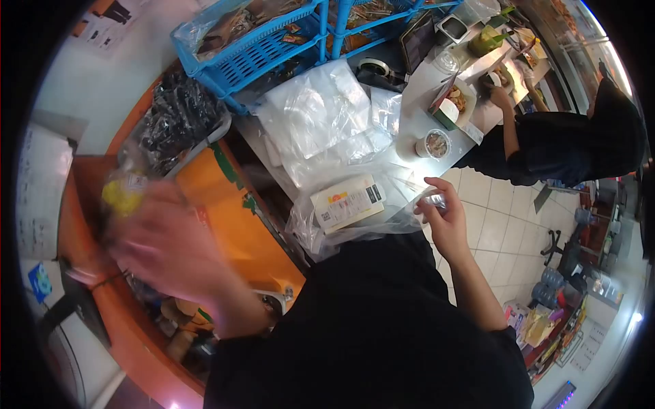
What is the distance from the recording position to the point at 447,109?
557mm

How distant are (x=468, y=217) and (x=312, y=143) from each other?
1683 mm

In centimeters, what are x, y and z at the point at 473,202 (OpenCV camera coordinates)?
(120.6, -9.6, 158.7)

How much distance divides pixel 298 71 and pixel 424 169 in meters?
0.507

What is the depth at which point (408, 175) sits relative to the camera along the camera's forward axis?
23.75 inches

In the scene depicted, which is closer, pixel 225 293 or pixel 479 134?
pixel 225 293

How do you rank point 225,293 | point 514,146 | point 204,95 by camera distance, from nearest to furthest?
point 225,293 < point 204,95 < point 514,146

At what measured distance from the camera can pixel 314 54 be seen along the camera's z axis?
485 millimetres

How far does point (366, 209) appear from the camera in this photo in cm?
56.8

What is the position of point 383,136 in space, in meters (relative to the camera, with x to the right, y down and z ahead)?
(0.132, -0.222, 0.572)

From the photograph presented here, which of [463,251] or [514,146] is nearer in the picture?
[463,251]

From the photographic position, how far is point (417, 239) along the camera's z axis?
512mm

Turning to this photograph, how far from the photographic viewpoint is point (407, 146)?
0.612 metres

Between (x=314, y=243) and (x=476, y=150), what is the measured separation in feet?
2.946

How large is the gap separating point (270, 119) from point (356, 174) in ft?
0.924

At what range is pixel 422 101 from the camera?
0.601 m

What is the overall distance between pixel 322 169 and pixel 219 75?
1.308ft

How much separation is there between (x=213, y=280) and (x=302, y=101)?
44.8cm

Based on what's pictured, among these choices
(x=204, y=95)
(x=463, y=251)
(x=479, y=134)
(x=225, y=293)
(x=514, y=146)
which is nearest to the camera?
(x=225, y=293)

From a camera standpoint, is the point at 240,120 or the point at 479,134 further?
the point at 479,134

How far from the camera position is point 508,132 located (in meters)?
0.526

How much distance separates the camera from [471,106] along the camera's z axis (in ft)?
1.920

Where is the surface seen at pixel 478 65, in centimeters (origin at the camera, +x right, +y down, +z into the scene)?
(60.0, -63.2, 57.8)
